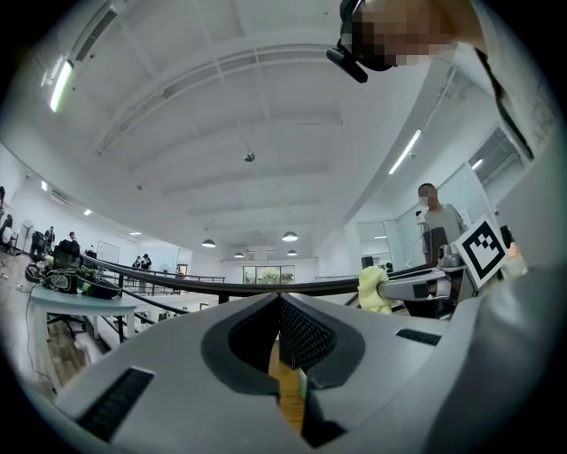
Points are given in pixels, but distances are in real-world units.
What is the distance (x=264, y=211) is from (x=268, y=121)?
3.257 meters

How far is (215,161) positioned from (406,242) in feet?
18.727

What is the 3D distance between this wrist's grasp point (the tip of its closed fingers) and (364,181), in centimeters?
225.7

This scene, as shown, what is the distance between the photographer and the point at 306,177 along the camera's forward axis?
144.96 inches

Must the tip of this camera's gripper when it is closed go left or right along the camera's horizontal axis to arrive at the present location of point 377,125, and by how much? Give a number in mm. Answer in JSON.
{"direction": "right", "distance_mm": 1161}

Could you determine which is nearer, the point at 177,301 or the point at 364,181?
the point at 364,181

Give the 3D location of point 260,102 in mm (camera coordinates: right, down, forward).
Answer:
(-366, -2124, 1791)

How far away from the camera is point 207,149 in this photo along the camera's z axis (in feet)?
8.431

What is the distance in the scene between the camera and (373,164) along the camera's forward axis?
151.6cm

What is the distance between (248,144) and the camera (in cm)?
260.1

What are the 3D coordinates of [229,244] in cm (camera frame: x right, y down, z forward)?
(-277.3, 93.4, 679.8)

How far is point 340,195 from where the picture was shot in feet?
9.646

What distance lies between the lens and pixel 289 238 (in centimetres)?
441.9

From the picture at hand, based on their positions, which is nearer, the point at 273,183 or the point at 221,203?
the point at 273,183

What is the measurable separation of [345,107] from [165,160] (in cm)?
418.5

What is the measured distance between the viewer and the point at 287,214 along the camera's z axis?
209.06 inches

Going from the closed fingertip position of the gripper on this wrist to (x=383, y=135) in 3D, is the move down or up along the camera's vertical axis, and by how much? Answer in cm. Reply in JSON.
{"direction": "up", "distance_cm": 112.6}

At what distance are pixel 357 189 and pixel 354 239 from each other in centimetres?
186.6

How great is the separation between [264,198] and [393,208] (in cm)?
423.4

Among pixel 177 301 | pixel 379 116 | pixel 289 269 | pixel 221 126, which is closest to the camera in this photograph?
pixel 379 116

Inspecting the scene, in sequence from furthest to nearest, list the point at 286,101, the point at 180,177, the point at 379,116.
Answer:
the point at 180,177
the point at 286,101
the point at 379,116

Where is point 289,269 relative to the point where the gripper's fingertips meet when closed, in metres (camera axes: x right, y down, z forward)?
(0.318, 1.968, 6.094)

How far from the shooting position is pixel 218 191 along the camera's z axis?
3889 millimetres

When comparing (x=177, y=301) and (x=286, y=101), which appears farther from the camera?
(x=177, y=301)

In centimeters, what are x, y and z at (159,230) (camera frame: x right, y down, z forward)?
(-419.2, 11.7, 361.7)

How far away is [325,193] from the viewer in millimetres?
4248

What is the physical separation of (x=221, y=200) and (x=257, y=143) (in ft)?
8.291
